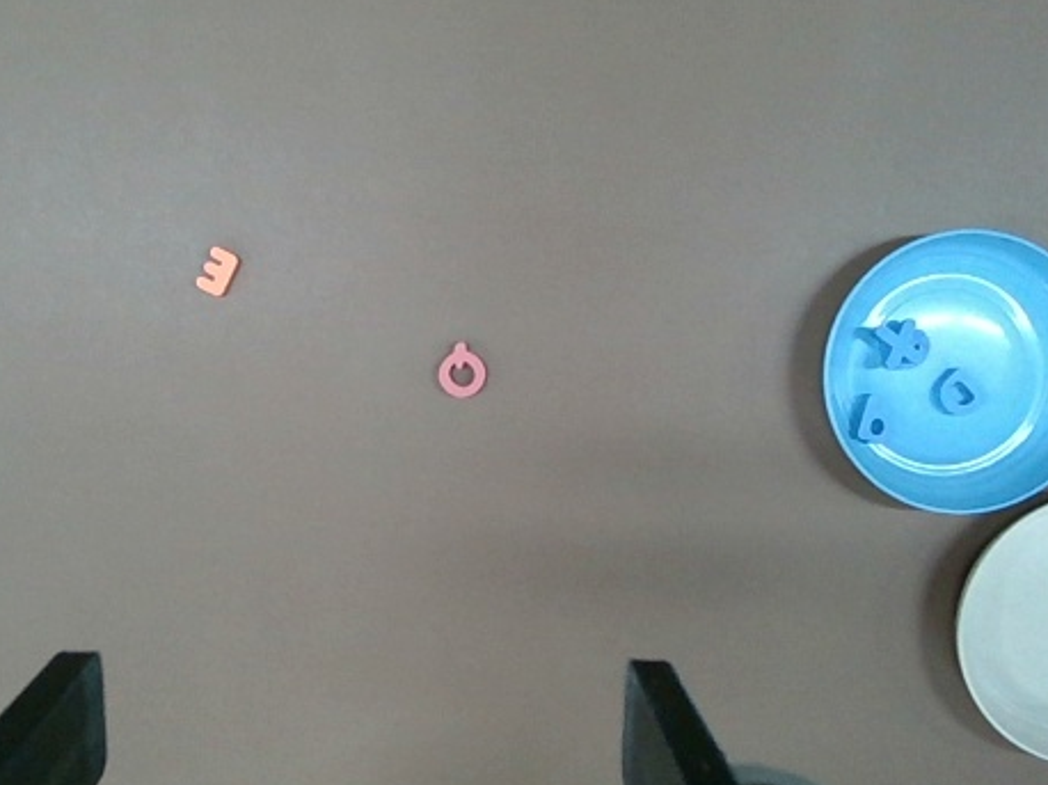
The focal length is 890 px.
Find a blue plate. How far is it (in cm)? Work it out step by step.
Pixel: (966, 378)
Opposite edges: (966, 232), (966, 511)
Size in pixels = 511 - 232 = 279 px
Actual size ≈ 19.5 cm
Depth = focal length * actual size / size in pixels = 890 * 19.5 / 279 = 62.2 cm
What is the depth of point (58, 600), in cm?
64.9
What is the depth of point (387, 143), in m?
0.631
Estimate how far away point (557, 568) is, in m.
0.645
